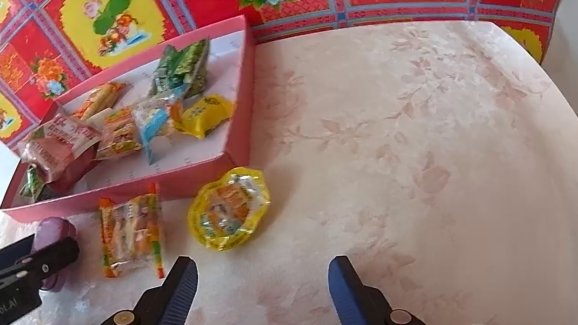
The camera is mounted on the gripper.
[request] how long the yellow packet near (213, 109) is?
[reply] 1.5 inches.
